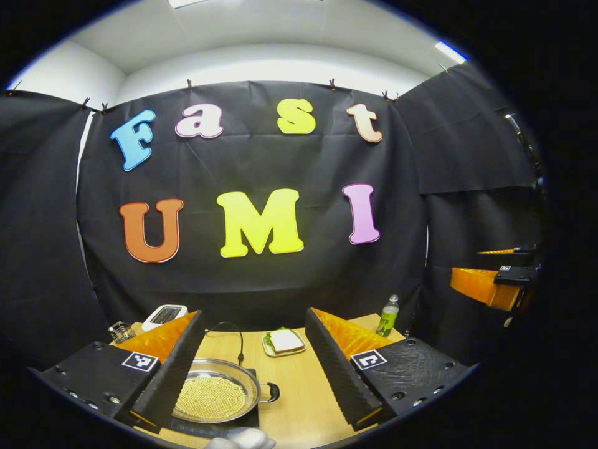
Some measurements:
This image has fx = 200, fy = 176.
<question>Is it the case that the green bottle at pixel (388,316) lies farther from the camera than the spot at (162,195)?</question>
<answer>no</answer>
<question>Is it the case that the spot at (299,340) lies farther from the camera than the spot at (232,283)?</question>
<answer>no</answer>
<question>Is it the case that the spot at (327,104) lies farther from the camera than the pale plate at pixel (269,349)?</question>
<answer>yes</answer>
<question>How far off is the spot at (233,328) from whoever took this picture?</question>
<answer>70.0 cm.</answer>
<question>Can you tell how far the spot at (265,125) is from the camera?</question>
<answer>Estimated at 76.5 cm.</answer>
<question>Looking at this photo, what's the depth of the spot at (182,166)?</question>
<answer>The spot at (182,166) sits about 67.0 cm away.</answer>
